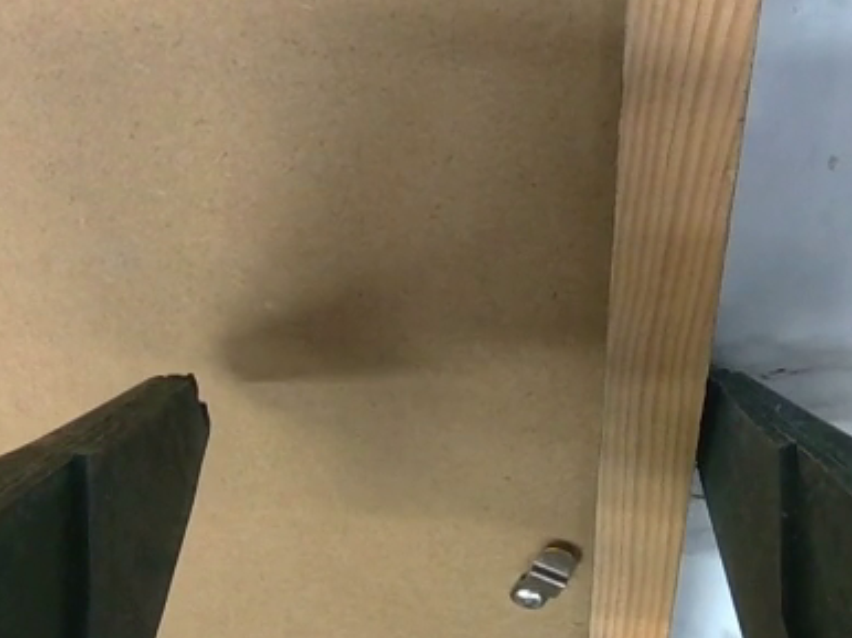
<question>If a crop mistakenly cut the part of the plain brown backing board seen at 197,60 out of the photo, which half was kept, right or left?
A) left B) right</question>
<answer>B</answer>
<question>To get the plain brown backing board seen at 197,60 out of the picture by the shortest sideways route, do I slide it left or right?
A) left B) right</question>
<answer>A</answer>
